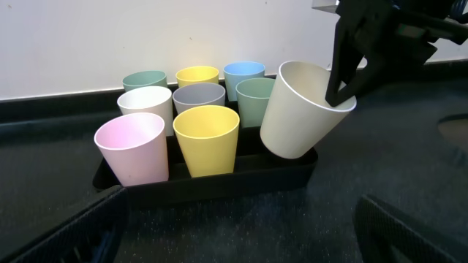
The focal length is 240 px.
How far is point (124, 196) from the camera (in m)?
0.096
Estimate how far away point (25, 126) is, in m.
0.454
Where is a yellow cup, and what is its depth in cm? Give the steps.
Pixel: (205, 125)
Endpoints: (204, 106), (212, 173)
Apparent size = sqrt((212 - 204)**2 + (173 - 106)**2) = 67 px
True size ~ 8.4 cm
Depth = focal length * true size / apparent size = 240 * 8.4 / 67 = 30.1 cm
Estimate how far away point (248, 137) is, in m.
0.338
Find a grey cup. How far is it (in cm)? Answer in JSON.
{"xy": [199, 94], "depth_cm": 36.7}
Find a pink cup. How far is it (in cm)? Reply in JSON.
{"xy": [130, 136], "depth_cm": 29.3}
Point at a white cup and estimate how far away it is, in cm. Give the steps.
Pixel: (301, 117)
Endpoints: (274, 86), (324, 135)
Apparent size = sqrt((324 - 274)**2 + (135 - 86)**2) = 70 px
True size ~ 7.0 cm
Depth = focal length * true size / apparent size = 240 * 7.0 / 70 = 24.0 cm
